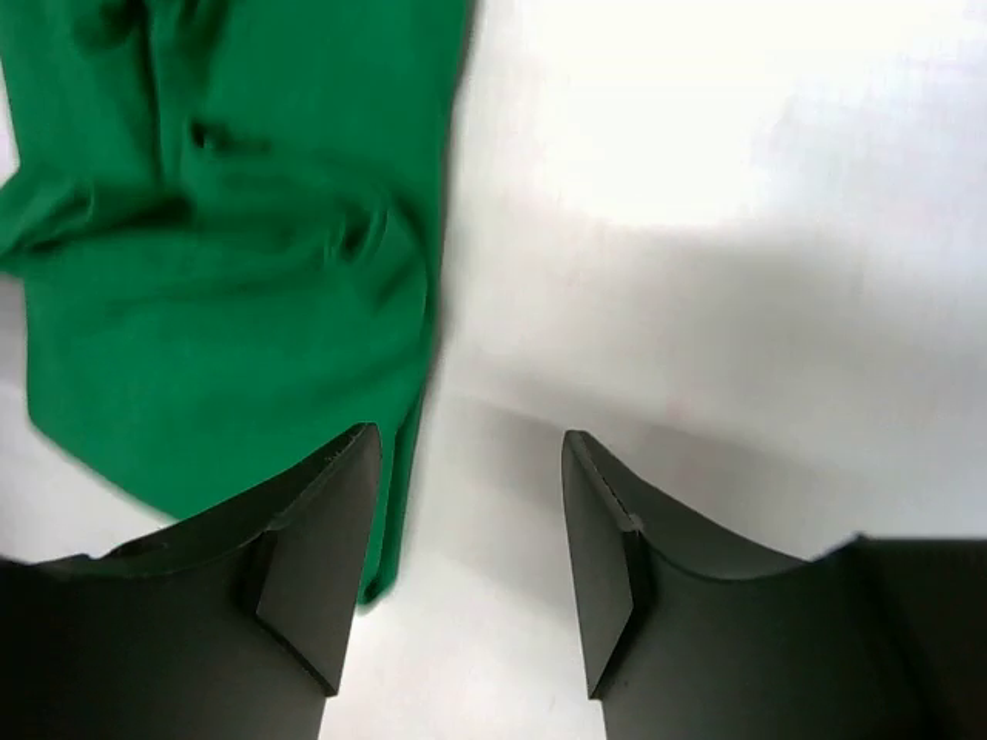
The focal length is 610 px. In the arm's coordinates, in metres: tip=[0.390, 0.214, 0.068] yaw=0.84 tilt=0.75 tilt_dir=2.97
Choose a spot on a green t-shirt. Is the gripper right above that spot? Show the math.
Green t-shirt: at (232, 262)
Where the gripper would land: (544, 393)
Error right in the image: about -0.118 m
Error up in the image: about 0.038 m
Image right, in the arm's axes = (cos(yaw), sin(yaw)) = (cos(0.84), sin(0.84)) = (0.667, 0.745)
Image up, in the arm's axes = (-sin(yaw), cos(yaw)) = (-0.745, 0.667)
Move = error right * image right + error up * image up = -0.118 * (0.667, 0.745) + 0.038 * (-0.745, 0.667) = (-0.107, -0.063) m
Target = tip + move = (0.390, 0.214) + (-0.107, -0.063) = (0.283, 0.151) m
Distance to move = sqrt((-0.107)^2 + (-0.063)^2) = 0.124 m
Lined up (within 0.02 m)? 0.124 >= 0.02, so no
